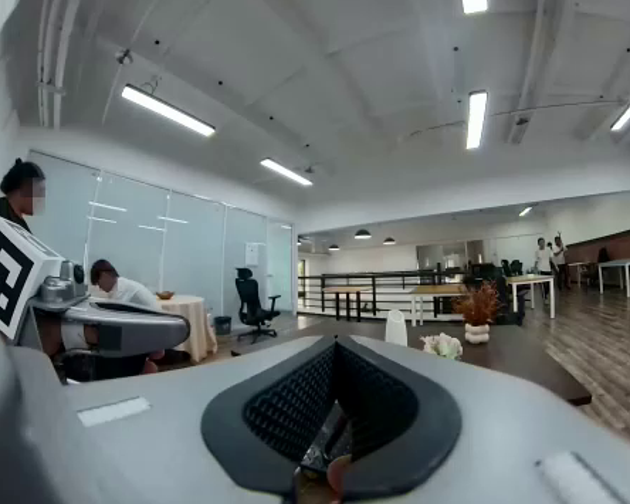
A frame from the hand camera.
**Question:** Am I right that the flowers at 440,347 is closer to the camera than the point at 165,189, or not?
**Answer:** Yes.

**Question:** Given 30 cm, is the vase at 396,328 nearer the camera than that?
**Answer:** No.

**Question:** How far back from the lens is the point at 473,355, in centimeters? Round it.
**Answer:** 65 cm.

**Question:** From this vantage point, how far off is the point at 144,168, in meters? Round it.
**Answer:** 2.69 m.

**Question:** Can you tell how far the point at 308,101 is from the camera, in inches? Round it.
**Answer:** 112 in.

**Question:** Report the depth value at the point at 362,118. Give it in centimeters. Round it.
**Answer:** 314 cm.

